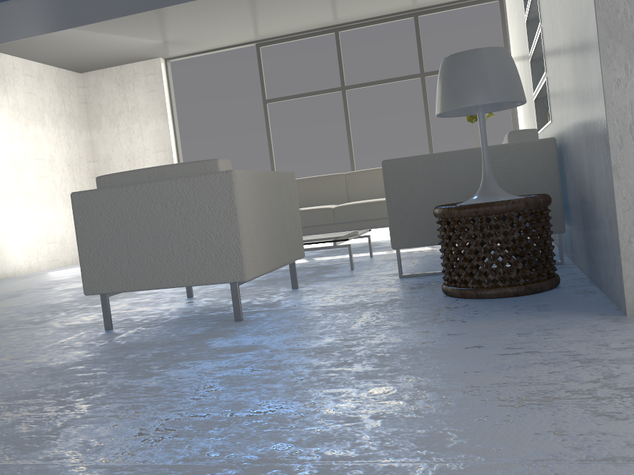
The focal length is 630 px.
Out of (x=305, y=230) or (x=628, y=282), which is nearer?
(x=628, y=282)

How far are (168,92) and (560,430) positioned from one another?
7843 millimetres

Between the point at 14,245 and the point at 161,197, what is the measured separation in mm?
5209

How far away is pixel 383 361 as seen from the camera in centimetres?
166

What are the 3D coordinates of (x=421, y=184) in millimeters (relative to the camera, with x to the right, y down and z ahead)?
(501, -255, 3032)

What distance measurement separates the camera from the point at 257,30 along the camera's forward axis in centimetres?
739

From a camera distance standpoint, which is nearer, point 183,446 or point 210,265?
point 183,446

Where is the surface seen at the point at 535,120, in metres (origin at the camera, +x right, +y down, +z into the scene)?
(1.46, -0.79, 4.23)

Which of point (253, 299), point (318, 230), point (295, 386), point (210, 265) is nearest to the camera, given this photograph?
point (295, 386)

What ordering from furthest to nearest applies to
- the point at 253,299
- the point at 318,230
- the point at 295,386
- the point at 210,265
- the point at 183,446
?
1. the point at 318,230
2. the point at 253,299
3. the point at 210,265
4. the point at 295,386
5. the point at 183,446

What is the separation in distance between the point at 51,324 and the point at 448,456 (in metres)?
2.47

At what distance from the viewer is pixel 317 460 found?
1.08 metres

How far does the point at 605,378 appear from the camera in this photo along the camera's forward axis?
1319mm

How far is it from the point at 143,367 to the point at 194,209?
768 mm

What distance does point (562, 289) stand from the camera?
7.68 ft

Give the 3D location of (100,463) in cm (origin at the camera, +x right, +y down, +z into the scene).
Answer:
(-40, 42, 118)

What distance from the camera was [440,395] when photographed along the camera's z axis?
134 centimetres

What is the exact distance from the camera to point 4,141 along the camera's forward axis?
6.96 m

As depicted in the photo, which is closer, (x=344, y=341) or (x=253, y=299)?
(x=344, y=341)

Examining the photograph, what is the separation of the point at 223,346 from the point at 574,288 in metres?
1.29

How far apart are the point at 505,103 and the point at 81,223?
1.82m

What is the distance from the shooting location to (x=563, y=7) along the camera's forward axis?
2.36 m

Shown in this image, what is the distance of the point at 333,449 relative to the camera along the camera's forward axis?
3.67 ft
